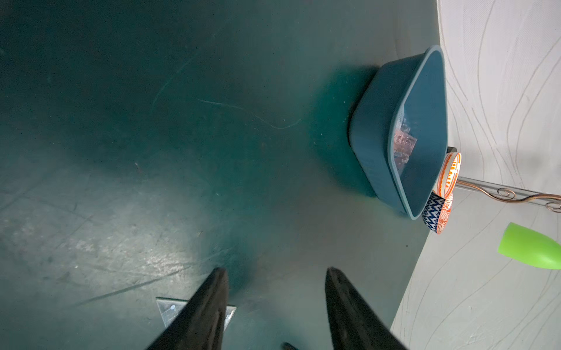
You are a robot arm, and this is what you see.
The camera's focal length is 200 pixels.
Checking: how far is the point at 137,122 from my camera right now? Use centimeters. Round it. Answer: I'd say 13 cm.
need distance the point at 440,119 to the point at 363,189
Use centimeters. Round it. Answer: Straight line: 17 cm.
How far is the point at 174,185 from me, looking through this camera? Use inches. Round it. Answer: It's roughly 6 in from the lens.
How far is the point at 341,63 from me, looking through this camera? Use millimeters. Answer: The depth is 231 mm.
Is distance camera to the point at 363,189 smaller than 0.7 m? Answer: yes
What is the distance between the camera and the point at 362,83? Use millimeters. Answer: 264 mm or so.
